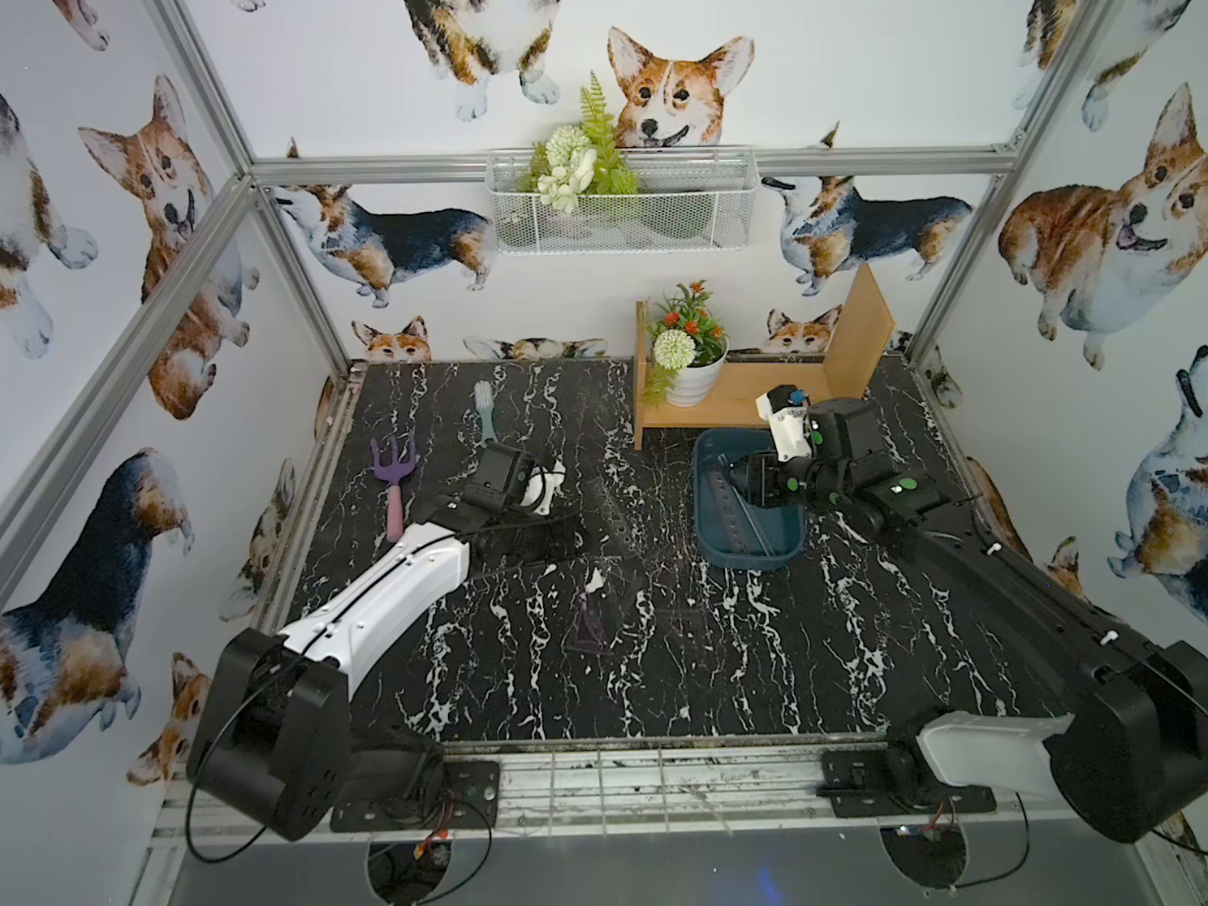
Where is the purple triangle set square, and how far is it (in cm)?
(586, 635), 88.5 cm
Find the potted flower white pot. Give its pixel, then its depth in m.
(688, 349), 0.934 m
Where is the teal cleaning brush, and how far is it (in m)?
(484, 390), 1.190 m
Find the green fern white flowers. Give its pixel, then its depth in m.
(571, 162), 0.814 m
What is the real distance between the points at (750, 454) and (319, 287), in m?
0.852
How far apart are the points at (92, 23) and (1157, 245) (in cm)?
126.8
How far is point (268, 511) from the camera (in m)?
1.005
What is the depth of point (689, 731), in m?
0.805
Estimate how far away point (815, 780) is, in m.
0.774
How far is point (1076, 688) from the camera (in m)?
0.440
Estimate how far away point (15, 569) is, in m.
0.527
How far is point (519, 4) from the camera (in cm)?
79.3
